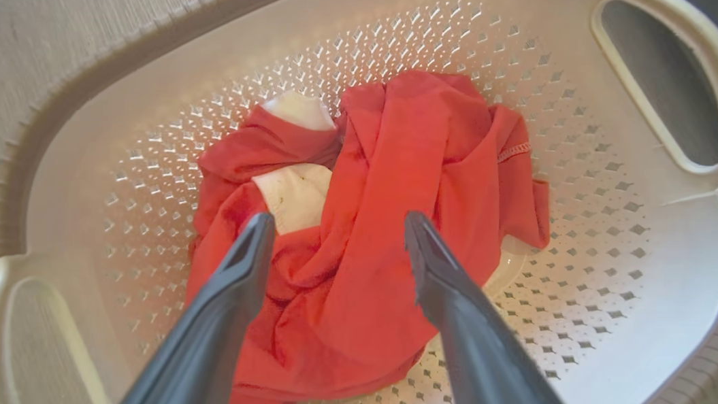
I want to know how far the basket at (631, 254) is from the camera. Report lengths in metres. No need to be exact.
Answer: 0.19
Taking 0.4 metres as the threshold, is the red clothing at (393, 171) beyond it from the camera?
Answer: No
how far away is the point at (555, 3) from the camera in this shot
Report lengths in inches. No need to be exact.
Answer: 6
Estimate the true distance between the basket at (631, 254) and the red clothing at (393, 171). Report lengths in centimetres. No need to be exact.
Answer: 14
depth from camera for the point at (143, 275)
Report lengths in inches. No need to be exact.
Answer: 7
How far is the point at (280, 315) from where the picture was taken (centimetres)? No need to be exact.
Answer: 20
